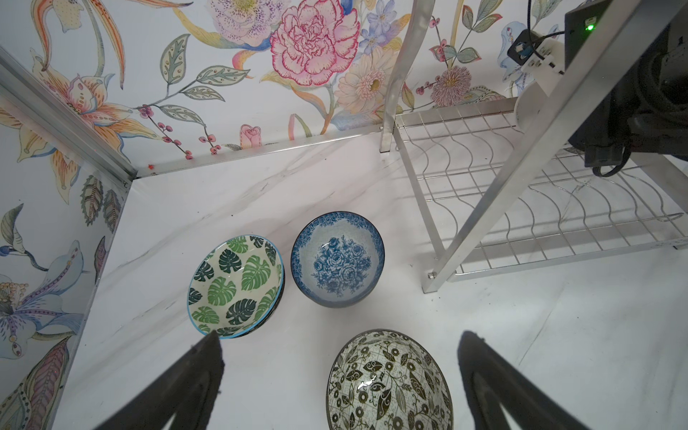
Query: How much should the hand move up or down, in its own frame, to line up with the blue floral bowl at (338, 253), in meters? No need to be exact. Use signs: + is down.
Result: 0.12
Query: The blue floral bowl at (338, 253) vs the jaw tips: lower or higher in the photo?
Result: higher
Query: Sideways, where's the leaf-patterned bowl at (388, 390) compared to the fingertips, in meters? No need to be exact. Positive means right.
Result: 0.05
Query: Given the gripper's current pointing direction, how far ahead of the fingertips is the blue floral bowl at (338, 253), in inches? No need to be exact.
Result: 9
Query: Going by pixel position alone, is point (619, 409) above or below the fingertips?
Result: below
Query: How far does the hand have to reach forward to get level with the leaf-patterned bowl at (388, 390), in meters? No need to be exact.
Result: 0.09
